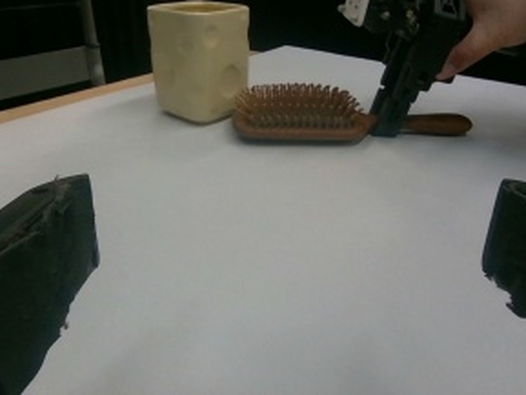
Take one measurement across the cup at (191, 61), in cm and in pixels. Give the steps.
Actual size ≈ 9.7 cm
Opposite edges: (151, 61), (246, 61)
Apparent size = 246 - 151 = 95 px
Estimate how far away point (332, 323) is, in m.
0.192
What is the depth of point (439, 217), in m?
0.274
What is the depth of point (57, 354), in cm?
17.3
